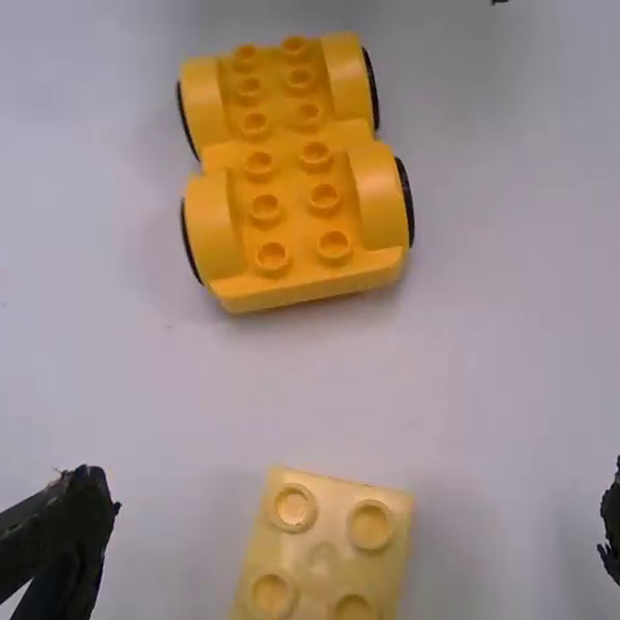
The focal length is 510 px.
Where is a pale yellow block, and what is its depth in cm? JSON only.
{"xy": [323, 554], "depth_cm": 10.1}
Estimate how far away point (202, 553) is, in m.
0.121
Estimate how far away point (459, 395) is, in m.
0.135
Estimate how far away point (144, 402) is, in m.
0.138
